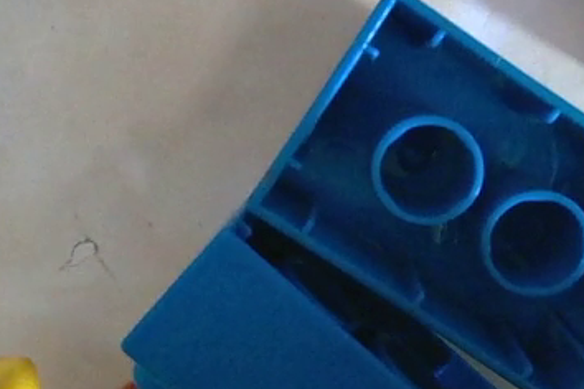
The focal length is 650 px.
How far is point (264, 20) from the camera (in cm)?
9.9
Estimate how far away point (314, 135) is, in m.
0.08
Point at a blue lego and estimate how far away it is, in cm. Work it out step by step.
Location: (438, 177)
Opposite edges: (416, 315), (560, 99)
Span in pixels = sqrt((560 - 416)^2 + (315 - 99)^2) = 260 px
Real span: about 3.0 cm
Depth = focal length * real span / span in pixels = 650 * 3.0 / 260 = 7.5 cm
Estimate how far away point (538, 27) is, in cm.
9.6
